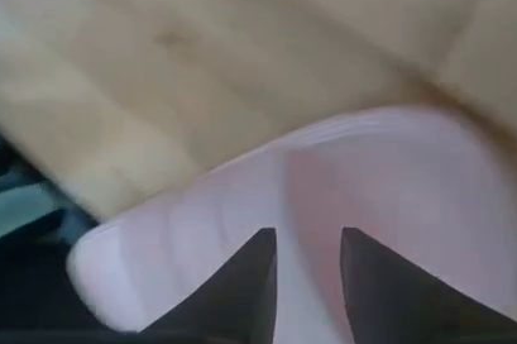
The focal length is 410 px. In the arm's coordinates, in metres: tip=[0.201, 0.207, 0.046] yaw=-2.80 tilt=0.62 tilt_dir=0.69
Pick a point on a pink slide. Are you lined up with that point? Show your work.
Pink slide: pixel (386, 170)
Going straight down, the gripper lands at: (392, 153)
Error right in the picture ≈ -0.001 m
Error up in the picture ≈ -0.007 m
Picture right, in the arm's axes = (cos(yaw), sin(yaw)) = (cos(-2.80), sin(-2.80)) = (-0.942, -0.335)
Picture up, in the arm's axes = (-sin(yaw), cos(yaw)) = (0.335, -0.942)
Move = error right × picture right + error up × picture up = -0.001 × (-0.942, -0.335) + (-0.007) × (0.335, -0.942) = (-0.001, 0.007) m
Goal = tip + move = (0.201, 0.207) + (-0.001, 0.007) = (0.200, 0.214) m
Distance to move = √((-0.001)² + 0.007²) = 0.007 m
Lined up (within 0.02 m)? 0.007 < 0.02, so yes
